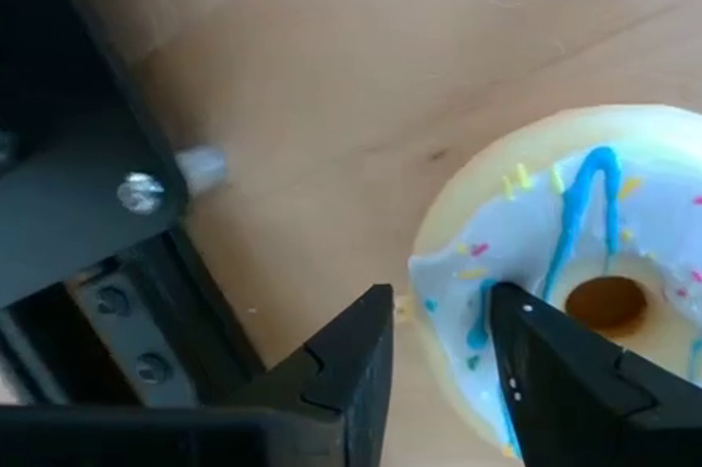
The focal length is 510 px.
To make the frame rail at x=17, y=227 bump the white-iced donut at x=643, y=297 by a sideways shove, should the shove go rightward or leftward, as the camera sees it?
=> rightward
Which side of the frame rail at x=17, y=227, right or left in the camera view, faces away from the white-iced donut at x=643, y=297?
=> left
